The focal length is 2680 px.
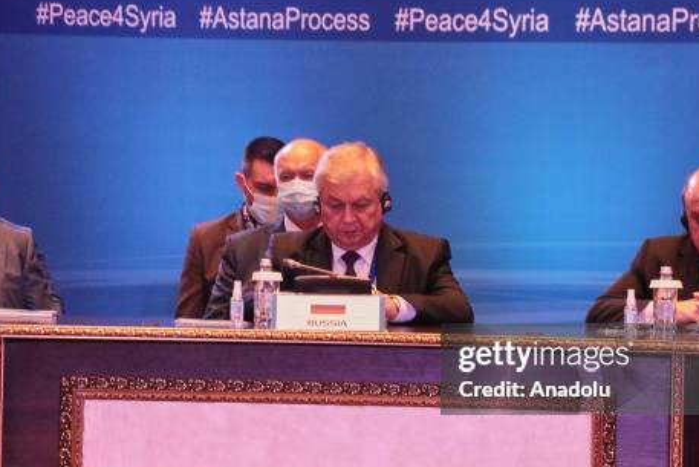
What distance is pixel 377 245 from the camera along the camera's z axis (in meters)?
8.50

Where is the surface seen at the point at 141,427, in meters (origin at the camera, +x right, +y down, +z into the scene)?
(-0.55, 0.51, 7.06)

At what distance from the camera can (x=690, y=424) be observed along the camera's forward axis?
6957mm

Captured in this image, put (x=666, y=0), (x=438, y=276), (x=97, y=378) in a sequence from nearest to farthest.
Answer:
(x=97, y=378) → (x=438, y=276) → (x=666, y=0)

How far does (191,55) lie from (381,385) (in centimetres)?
550

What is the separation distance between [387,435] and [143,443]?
645 mm

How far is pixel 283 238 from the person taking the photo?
8.59 metres

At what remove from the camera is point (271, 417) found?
7064mm

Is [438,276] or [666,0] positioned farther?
[666,0]

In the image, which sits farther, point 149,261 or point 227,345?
point 149,261

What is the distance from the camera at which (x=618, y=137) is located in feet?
40.5

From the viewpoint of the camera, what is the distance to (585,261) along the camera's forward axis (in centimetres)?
1233

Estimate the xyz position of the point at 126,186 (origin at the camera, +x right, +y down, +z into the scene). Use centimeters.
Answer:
(-104, -22, 1245)

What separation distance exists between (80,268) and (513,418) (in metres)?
5.75

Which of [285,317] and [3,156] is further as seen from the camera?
[3,156]

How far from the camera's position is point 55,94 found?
40.4 ft

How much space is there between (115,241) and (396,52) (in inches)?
61.8

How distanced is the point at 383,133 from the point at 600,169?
1.02 meters

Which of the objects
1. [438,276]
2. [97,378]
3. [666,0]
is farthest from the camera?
[666,0]

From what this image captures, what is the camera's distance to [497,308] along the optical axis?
1237 cm

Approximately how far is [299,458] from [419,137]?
5551 mm

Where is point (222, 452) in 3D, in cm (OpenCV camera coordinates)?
(-33, 57, 702)

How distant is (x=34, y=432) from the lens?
7142 millimetres
